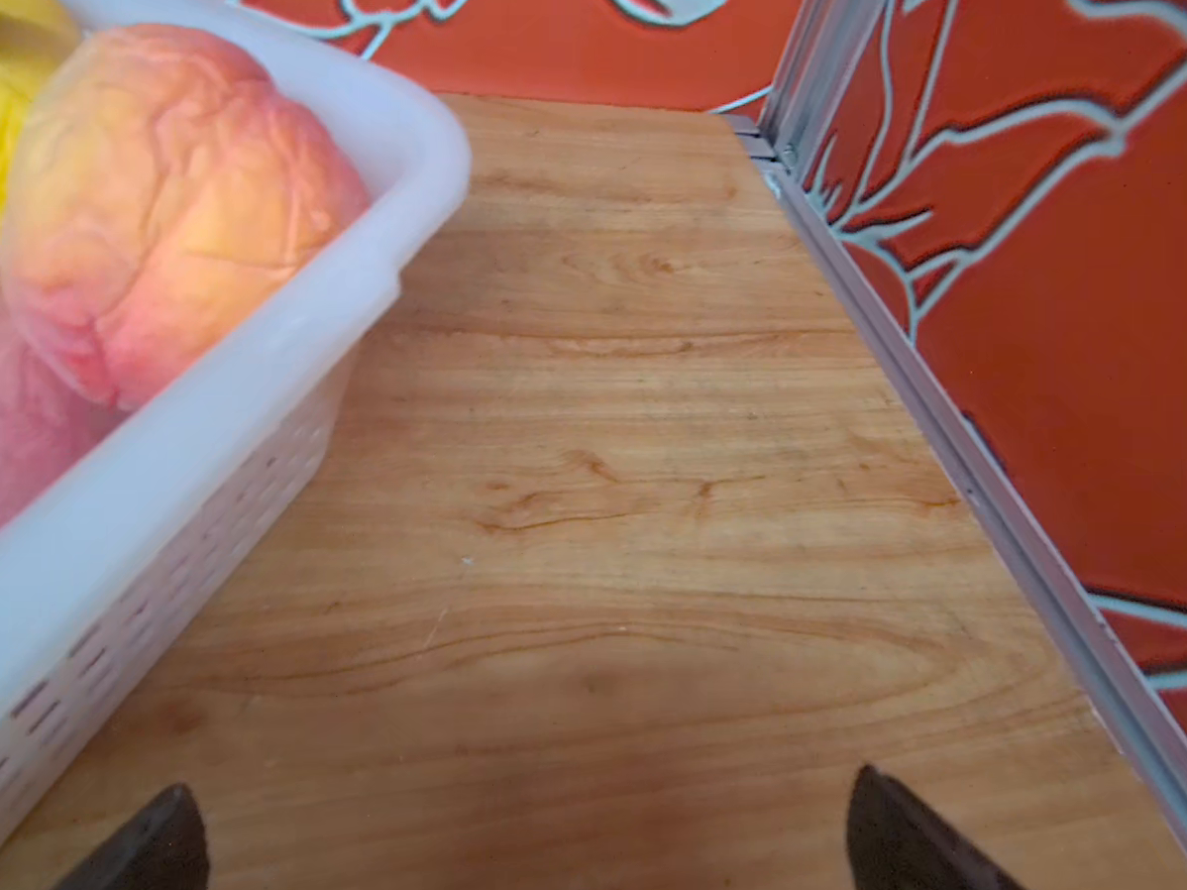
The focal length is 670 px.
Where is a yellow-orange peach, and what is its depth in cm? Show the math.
Position in the image: (182, 184)
Endpoints: (14, 319), (272, 81)
Size in the image = sqrt((272 - 14)^2 + (319 - 81)^2) = 351 px
Physical size: about 6.6 cm
Distance from the camera = focal length * physical size / size in the image = 670 * 6.6 / 351 = 12.6 cm
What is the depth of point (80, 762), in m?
0.16
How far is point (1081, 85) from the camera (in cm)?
29.5
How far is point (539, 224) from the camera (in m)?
0.33
